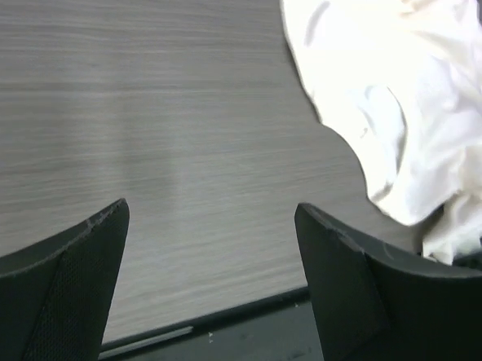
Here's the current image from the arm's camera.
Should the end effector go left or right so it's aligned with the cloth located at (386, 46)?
right
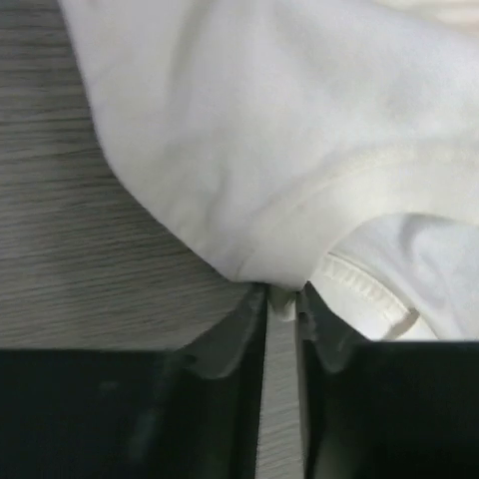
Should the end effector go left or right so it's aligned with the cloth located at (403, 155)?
right
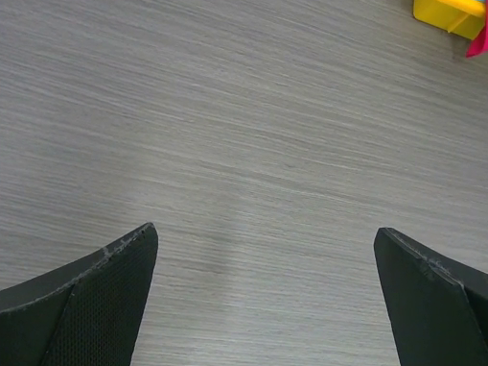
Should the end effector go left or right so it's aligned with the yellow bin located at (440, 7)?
right
